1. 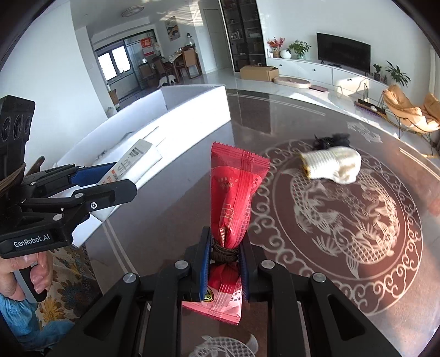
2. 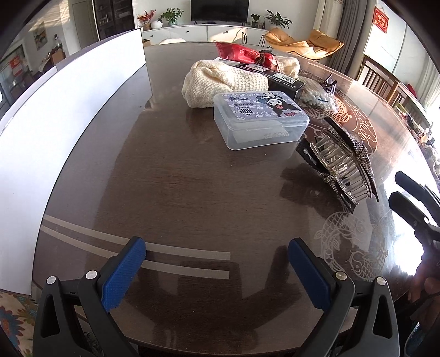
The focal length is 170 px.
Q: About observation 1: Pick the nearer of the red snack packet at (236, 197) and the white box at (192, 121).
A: That's the red snack packet.
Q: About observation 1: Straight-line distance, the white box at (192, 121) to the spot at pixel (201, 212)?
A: About 21.9 centimeters apart.
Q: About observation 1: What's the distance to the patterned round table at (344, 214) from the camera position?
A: About 19.6 centimeters.
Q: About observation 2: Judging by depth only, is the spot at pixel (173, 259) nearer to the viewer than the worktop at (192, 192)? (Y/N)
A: Y
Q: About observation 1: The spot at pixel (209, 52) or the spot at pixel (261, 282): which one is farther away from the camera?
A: The spot at pixel (209, 52) is deeper.
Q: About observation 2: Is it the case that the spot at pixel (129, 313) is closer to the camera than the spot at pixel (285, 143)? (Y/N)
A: Y
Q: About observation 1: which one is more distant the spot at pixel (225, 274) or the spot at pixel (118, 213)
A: The farther one is the spot at pixel (118, 213).
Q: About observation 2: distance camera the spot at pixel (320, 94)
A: 20.5 centimeters.
